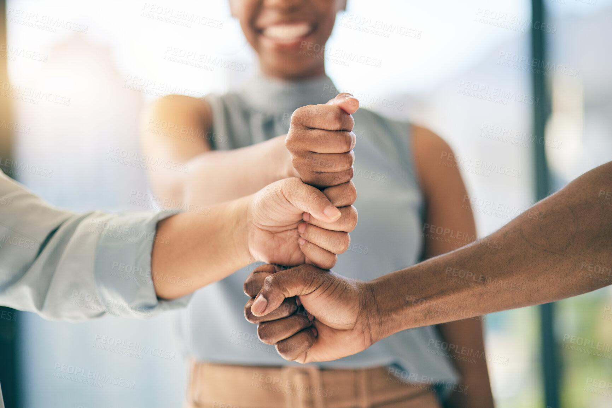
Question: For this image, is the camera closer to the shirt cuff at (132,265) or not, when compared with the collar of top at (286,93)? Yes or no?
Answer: Yes

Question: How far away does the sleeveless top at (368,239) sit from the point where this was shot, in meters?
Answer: 0.794 meters

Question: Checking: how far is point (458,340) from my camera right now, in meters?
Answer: 0.816 meters

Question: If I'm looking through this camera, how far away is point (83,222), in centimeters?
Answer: 63.0 centimeters

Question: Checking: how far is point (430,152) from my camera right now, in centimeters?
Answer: 84.7 centimeters

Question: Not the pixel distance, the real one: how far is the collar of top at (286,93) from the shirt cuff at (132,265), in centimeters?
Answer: 39.8 centimeters

